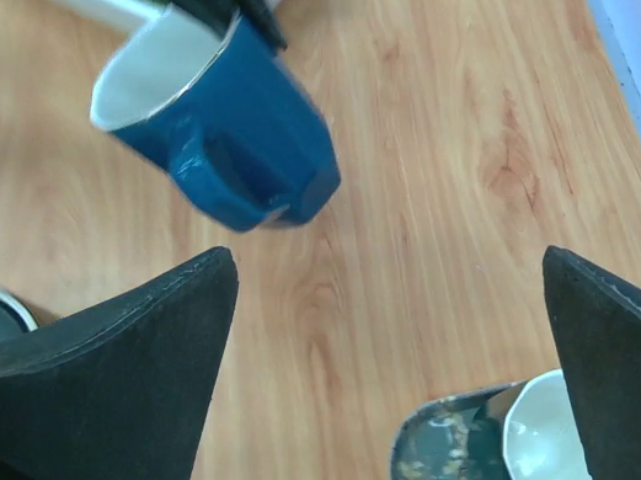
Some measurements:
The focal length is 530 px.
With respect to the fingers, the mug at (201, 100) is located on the left.
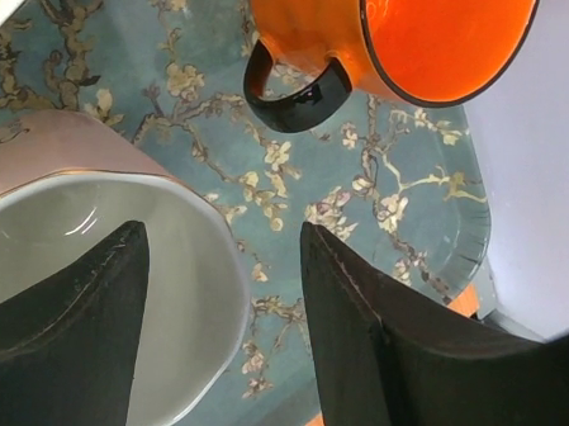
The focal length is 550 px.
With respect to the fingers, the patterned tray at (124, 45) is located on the left.
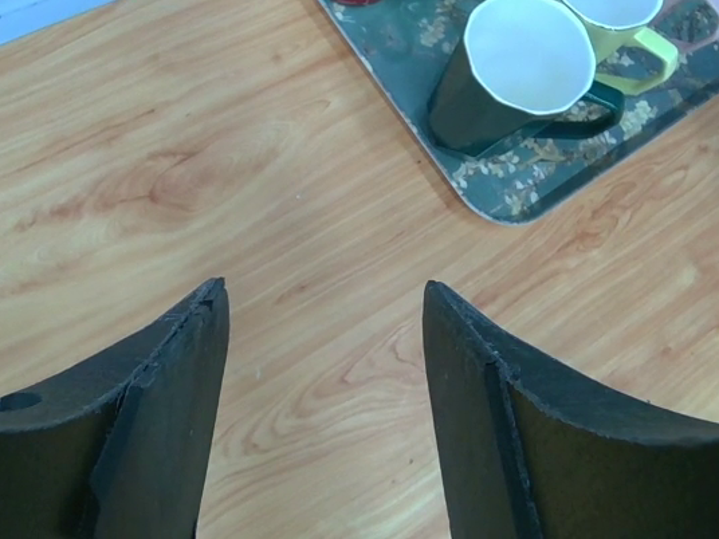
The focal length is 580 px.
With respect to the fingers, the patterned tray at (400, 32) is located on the right.
